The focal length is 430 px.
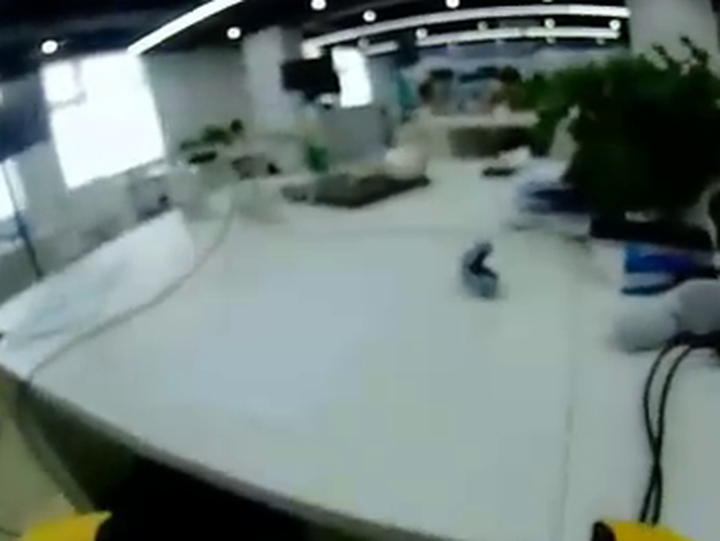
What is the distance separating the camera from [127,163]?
178.48 inches

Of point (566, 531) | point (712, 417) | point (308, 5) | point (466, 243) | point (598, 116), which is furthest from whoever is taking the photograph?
point (308, 5)

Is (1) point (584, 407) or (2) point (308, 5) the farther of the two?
(2) point (308, 5)

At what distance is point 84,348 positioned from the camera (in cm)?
49.9

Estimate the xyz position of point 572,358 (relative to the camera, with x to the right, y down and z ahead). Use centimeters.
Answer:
(17.8, 6.9, 32.5)

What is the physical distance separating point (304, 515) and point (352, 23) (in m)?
6.302

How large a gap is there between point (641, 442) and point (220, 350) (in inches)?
15.59

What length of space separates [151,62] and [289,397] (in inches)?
227.75

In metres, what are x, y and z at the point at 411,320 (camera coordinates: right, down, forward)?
(0.052, 0.049, 0.430)

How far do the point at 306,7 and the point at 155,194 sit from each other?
127.00 inches

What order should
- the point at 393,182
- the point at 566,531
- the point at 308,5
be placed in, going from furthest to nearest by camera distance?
1. the point at 308,5
2. the point at 393,182
3. the point at 566,531

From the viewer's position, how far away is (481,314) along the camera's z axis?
417mm

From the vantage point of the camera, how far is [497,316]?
1.341ft

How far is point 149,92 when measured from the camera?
4.723 m

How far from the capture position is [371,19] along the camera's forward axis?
5318 millimetres

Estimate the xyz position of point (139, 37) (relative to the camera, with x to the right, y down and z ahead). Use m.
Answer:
(-2.682, -3.032, 4.347)

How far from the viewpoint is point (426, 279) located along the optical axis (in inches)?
20.21

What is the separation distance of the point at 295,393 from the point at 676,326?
1.110 ft

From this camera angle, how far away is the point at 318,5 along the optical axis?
5070mm

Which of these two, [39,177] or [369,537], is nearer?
[369,537]

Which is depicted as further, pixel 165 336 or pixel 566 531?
pixel 165 336

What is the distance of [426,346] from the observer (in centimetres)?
38.0

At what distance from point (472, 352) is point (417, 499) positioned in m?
0.160
